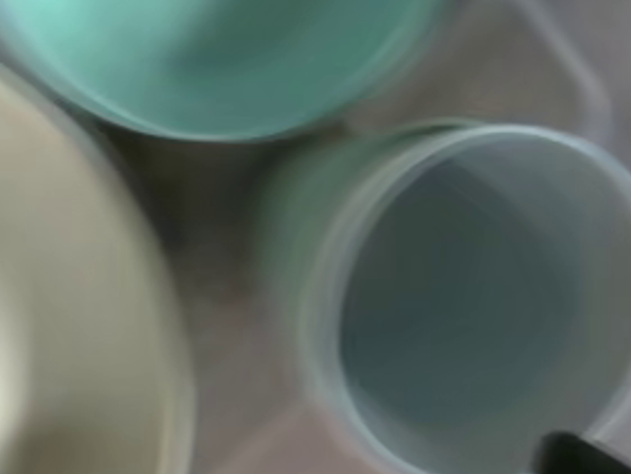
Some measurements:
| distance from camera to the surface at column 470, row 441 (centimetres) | 17.8 |
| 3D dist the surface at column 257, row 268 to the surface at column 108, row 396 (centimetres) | 7.2 |
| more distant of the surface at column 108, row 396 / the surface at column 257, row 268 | surface at column 257, row 268 |
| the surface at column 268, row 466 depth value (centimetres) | 27.5 |
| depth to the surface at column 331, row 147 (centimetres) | 25.3 |
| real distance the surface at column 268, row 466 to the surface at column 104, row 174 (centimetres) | 14.5 |
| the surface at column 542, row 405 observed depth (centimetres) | 17.9 |
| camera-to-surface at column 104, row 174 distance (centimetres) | 17.8 |
